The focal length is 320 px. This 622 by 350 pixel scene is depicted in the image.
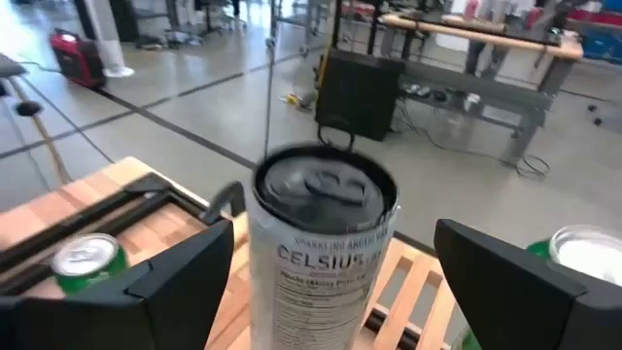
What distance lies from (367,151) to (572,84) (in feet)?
11.892

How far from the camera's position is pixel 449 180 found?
7.266 feet

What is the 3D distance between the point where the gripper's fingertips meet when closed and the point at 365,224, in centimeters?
1.0

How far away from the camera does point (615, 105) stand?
3.637m

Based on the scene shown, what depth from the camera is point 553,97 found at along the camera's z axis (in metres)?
2.137

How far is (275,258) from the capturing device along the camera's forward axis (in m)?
0.117

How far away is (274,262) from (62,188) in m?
0.638

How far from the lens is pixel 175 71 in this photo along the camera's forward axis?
3401 millimetres

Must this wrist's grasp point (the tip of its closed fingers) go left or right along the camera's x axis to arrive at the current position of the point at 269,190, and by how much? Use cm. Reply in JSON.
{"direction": "left", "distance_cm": 2.5}

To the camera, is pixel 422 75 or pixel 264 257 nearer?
pixel 264 257

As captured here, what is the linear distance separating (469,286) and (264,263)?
7.1cm

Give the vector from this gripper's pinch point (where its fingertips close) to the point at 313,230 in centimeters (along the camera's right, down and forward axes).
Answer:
(-0.9, 0.0, -0.2)

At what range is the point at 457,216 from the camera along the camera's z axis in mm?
1911

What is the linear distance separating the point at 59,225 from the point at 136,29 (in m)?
4.356

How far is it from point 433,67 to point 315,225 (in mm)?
2690

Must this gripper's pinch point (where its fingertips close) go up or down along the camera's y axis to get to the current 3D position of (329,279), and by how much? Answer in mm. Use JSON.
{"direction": "down", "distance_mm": 19}

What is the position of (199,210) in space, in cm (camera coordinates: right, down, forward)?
(-18.7, 5.9, 54.2)

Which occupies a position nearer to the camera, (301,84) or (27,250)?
(27,250)

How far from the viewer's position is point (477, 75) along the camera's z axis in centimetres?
256.3

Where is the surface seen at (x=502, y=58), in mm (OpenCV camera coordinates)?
(1562, -943, 2498)

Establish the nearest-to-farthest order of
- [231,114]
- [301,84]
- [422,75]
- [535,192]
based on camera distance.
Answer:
[535,192], [422,75], [231,114], [301,84]

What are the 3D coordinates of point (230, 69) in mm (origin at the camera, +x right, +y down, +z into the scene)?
(-880, -1216, 3568)

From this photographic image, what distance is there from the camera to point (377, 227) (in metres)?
0.112

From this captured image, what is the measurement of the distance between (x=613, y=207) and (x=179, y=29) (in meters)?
4.976

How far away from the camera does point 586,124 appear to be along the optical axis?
125.30 inches

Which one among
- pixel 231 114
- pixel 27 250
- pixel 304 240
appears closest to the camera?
pixel 304 240

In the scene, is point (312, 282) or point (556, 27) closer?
point (312, 282)
